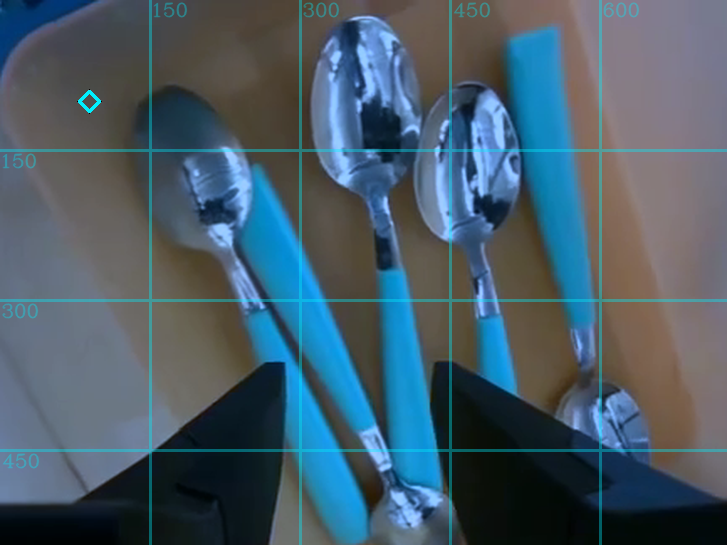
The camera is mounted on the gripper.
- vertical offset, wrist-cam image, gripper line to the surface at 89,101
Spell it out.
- up by five centimetres
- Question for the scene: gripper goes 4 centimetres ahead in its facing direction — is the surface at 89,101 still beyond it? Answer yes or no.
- yes
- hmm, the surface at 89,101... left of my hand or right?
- left
